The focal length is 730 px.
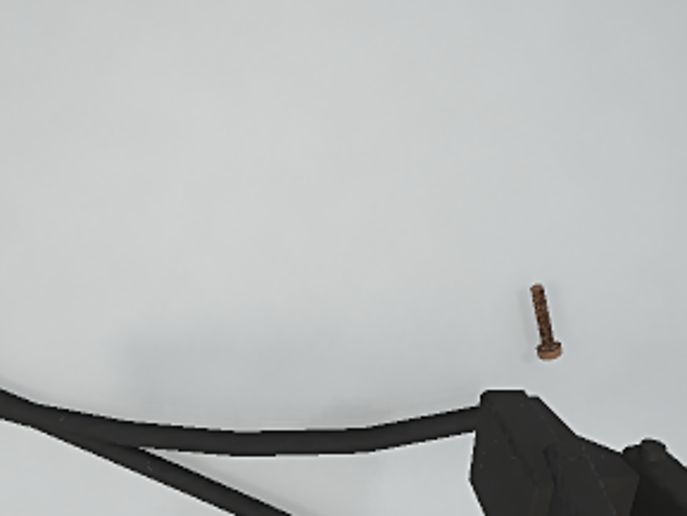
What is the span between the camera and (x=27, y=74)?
0.14 meters

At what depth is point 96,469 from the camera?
0.16 meters

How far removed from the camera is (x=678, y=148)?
153 mm

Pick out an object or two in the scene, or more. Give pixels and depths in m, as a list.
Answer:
- bolt (545,326): 0.156 m

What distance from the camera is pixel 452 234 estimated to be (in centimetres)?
15.4

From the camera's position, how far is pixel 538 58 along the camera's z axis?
0.15 meters

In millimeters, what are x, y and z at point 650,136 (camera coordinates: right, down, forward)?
(68, -28, 152)

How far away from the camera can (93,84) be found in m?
0.14

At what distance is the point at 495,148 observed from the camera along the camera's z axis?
0.15m

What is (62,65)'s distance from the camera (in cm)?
13.8
